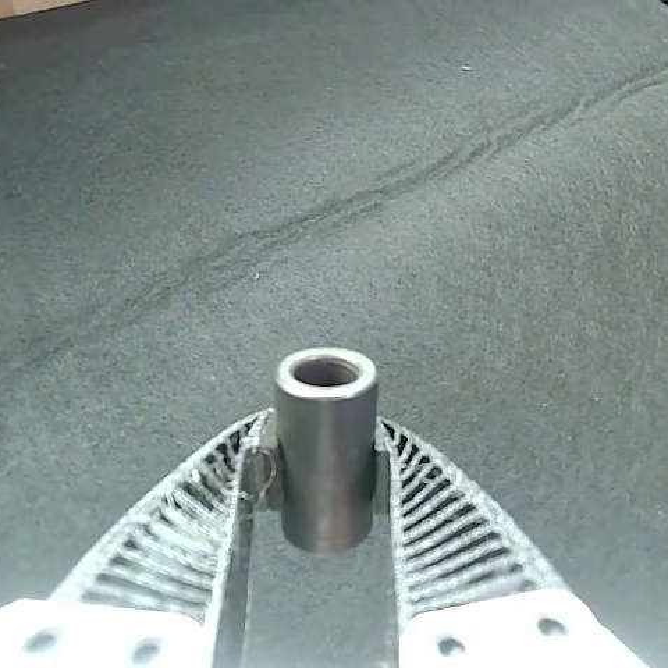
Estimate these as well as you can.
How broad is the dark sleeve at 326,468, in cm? approximately 1.8 centimetres
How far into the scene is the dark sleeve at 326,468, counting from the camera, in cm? approximately 11.8 centimetres
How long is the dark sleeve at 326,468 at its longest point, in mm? approximately 41 millimetres
